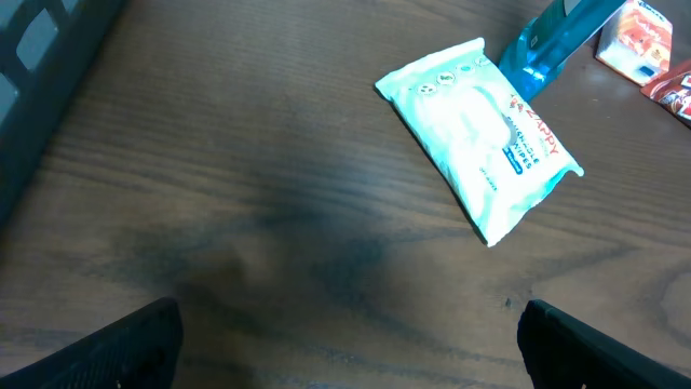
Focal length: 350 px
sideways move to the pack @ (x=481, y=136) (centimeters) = right by 8.2
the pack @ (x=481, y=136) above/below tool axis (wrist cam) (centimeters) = up by 1.0
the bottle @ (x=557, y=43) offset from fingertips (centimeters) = right by 13.8, then up by 6.1, then forward by 17.9
